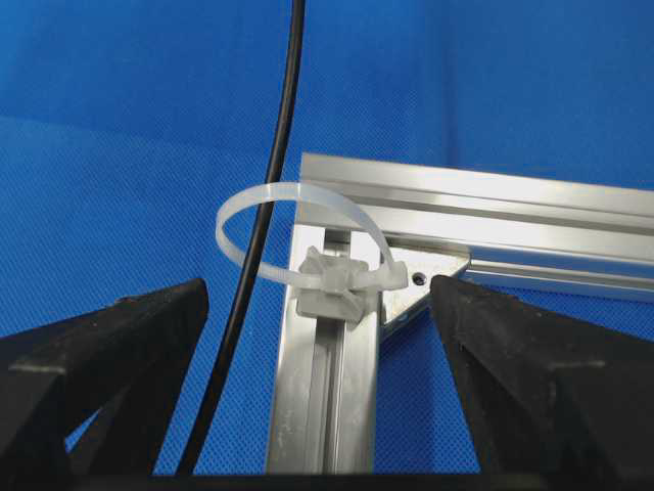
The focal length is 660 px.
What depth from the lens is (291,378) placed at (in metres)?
0.187

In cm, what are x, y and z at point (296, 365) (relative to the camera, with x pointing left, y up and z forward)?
(0.7, -3.2, 18.9)

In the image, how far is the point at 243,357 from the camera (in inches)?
8.54

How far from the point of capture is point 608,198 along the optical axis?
22.1cm

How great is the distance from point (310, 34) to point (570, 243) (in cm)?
14.5

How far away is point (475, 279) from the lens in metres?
0.230

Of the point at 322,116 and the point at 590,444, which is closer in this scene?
the point at 590,444

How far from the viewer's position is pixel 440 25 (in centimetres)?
29.5

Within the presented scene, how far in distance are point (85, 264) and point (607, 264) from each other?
0.174 m

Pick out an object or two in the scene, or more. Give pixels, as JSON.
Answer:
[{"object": "wire", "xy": [274, 158]}]

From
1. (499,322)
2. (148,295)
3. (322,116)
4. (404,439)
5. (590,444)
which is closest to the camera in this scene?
(590,444)

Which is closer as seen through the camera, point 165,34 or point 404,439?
point 404,439

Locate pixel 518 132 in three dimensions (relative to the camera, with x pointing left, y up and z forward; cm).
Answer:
(-7.9, 5.0, 27.0)

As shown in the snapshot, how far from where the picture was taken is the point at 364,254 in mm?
202

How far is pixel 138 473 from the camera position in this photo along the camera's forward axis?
116 mm

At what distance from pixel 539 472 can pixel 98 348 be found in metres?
0.077

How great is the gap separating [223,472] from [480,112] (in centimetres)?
17.2

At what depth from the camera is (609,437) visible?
0.253 feet
